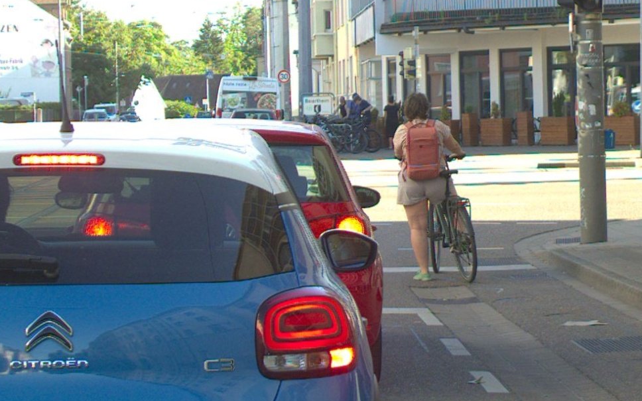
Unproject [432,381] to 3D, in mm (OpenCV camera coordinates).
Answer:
(635, 1025, 12996)

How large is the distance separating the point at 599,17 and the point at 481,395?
53892mm

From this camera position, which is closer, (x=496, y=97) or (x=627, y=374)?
(x=627, y=374)

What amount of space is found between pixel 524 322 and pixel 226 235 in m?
11.2

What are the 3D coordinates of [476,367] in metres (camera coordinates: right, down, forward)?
(0.94, 1.00, 13.71)

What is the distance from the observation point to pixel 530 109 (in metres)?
75.3

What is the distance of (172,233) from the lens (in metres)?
5.87

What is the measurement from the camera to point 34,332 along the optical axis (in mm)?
5631

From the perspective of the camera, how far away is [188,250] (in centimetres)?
577

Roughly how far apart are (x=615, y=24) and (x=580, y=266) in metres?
48.3

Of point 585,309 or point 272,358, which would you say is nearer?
point 272,358

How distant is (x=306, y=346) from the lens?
18.7ft

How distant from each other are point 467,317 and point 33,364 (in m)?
11.9

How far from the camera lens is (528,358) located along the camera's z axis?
1427 cm

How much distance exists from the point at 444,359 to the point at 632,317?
2770 mm

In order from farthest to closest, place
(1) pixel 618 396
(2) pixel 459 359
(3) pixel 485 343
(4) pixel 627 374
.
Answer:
1. (3) pixel 485 343
2. (2) pixel 459 359
3. (4) pixel 627 374
4. (1) pixel 618 396

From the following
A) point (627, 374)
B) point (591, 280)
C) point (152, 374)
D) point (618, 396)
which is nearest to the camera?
point (152, 374)

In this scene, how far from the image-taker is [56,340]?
5483 millimetres

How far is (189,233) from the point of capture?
589 cm

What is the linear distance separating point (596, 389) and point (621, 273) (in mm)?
6325

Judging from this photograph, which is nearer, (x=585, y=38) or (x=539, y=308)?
(x=539, y=308)

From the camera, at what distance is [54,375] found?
564 centimetres

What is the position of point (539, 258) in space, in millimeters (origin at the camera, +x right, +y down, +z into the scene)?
(2184, 583, 22710)
